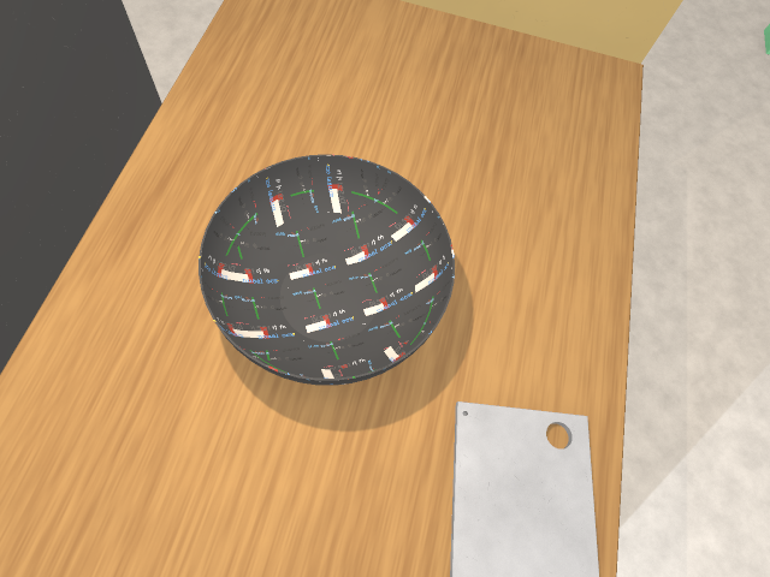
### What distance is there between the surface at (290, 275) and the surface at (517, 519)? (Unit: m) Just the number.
0.316

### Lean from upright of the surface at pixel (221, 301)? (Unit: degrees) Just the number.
27

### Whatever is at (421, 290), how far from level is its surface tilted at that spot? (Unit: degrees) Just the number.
48

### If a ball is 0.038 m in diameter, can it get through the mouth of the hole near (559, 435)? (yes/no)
No

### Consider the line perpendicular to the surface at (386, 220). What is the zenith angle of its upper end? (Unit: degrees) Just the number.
49

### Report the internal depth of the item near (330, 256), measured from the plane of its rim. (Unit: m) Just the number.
0.086

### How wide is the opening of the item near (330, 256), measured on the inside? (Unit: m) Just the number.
0.220

